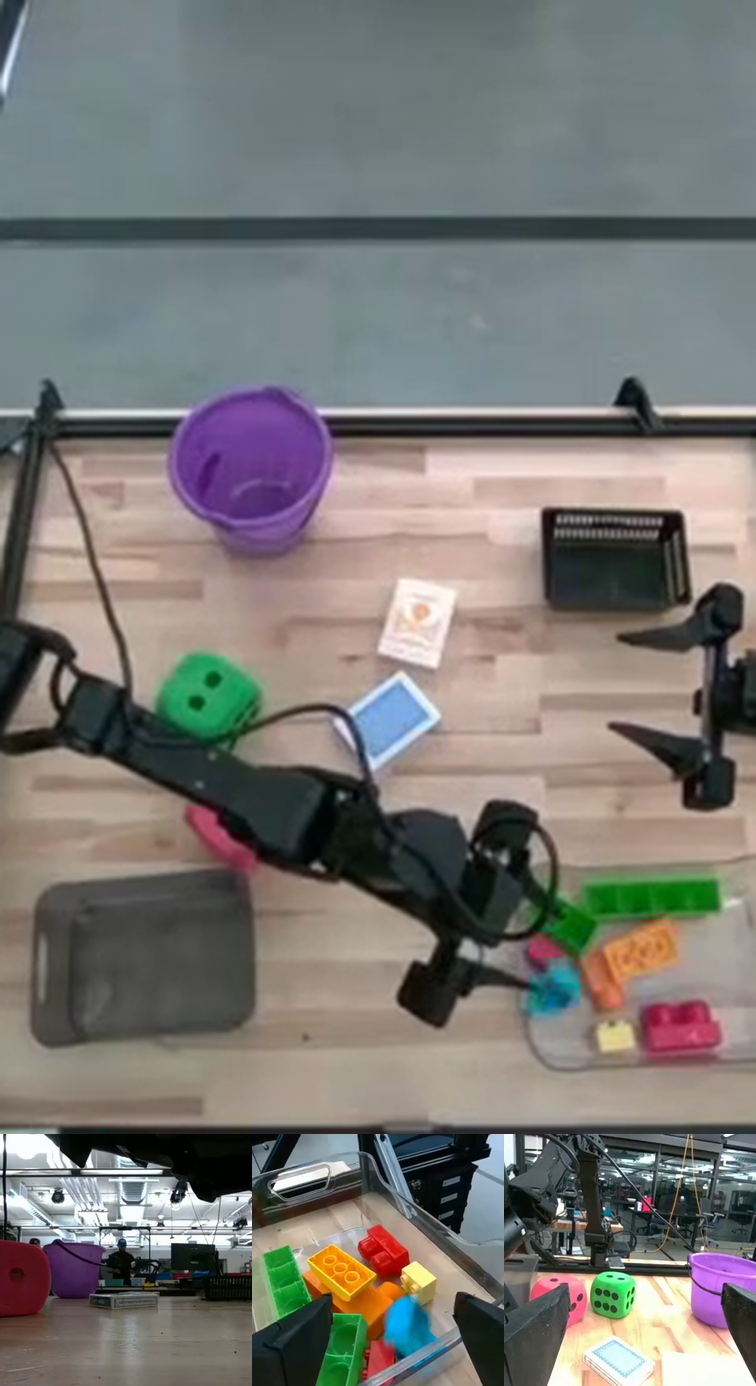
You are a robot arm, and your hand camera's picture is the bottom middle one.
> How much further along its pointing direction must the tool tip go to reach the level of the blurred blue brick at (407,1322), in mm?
55 millimeters
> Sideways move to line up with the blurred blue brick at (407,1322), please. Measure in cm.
right by 1.6 centimeters
